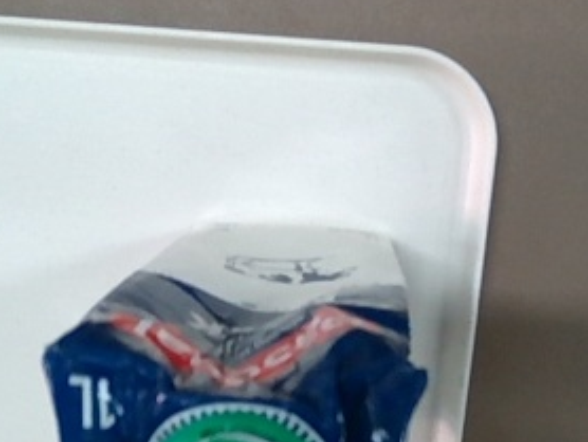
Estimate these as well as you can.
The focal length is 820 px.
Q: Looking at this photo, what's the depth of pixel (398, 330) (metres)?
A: I'd estimate 0.153m.
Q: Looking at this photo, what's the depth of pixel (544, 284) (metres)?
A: I'd estimate 0.307m.
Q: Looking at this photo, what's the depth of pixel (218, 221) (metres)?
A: I'd estimate 0.311m.
